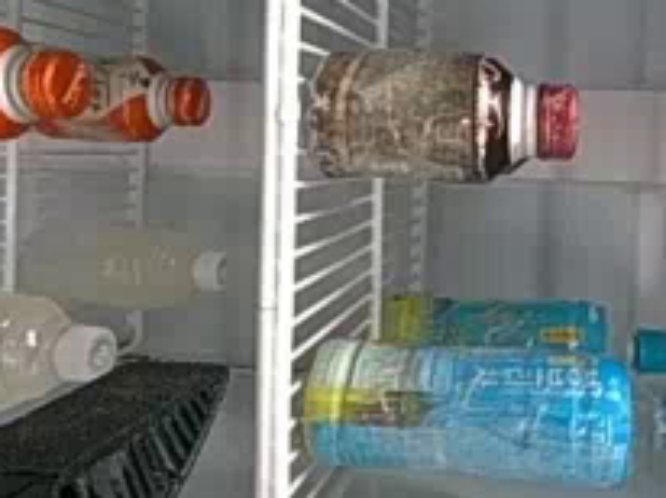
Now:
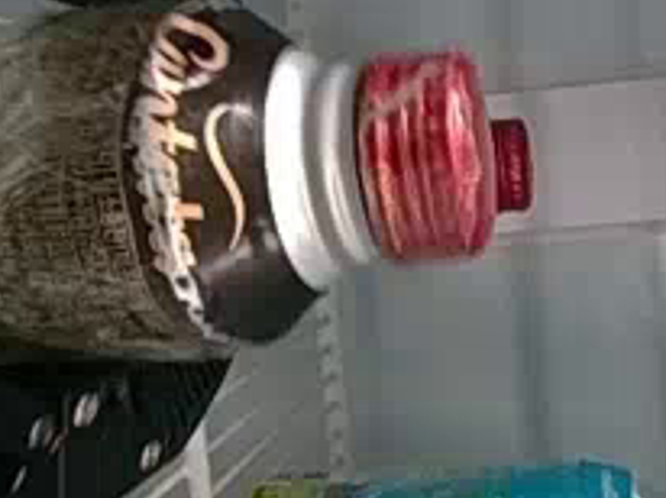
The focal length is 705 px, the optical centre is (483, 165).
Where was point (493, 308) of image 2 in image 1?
[524, 227]
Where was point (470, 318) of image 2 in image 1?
[509, 232]
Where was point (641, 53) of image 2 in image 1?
[644, 73]
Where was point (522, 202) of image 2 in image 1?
[566, 151]
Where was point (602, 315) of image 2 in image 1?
[596, 240]
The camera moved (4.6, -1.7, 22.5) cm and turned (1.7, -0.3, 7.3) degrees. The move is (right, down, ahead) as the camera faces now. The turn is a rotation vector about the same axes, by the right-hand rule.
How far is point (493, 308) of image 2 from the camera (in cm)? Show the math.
Match in image 1: (524, 227)
Lens distortion: small
Corrected for the turn = (524, 227) rotated by (-1.7, 0.3, -7.3) degrees = (537, 242)
Parallax in y = 242 − 308 = -66 px
Pixels from centre = 242 − 165 = 77 px
Depth = (focal length × move down − pixels from centre × move ahead) / parallax = (705 × (-1.7) − 77 × 22.5) / (-66) = (-1198.5 − 1732.5) / (-66) = -2931 / (-66) = 44.4 cm
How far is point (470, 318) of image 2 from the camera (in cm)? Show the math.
Match in image 1: (509, 232)
Lens distortion: small
Corrected for the turn = (509, 232) rotated by (-1.7, 0.3, -7.3) degrees = (522, 249)
Parallax in y = 249 − 318 = -69 px
Pixels from centre = 249 − 165 = 84 px
Depth = (focal length × move down − pixels from centre × move ahead) / parallax = (705 × (-1.7) − 84 × 22.5) / (-69) = (-1198.5 − 1890) / (-69) = -3088.5 / (-69) = 44.8 cm
